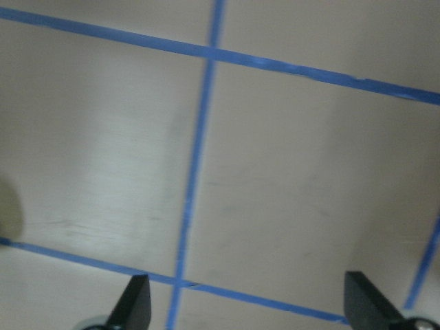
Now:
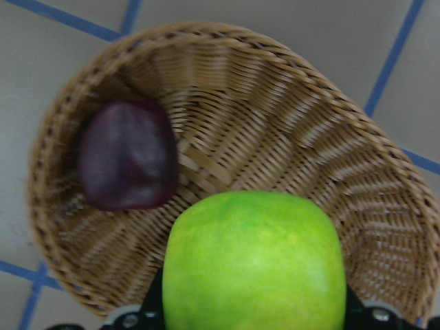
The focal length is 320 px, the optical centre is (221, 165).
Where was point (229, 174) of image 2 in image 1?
out of view
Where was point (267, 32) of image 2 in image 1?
out of view
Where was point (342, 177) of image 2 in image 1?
out of view
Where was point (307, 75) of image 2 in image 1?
out of view
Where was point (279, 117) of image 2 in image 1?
out of view
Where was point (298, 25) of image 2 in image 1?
out of view
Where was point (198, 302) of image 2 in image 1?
out of view
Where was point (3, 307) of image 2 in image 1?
out of view
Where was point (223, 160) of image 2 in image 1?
out of view
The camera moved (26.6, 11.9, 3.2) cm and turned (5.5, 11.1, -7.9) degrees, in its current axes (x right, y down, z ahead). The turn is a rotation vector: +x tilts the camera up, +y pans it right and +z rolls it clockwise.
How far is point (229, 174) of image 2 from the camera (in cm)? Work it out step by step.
Same point in image 1: out of view, so can't triangulate
Estimated depth ≈ 29.2 cm
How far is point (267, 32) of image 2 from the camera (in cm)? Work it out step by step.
Same point in image 1: out of view, so can't triangulate
Estimated depth ≈ 28.6 cm
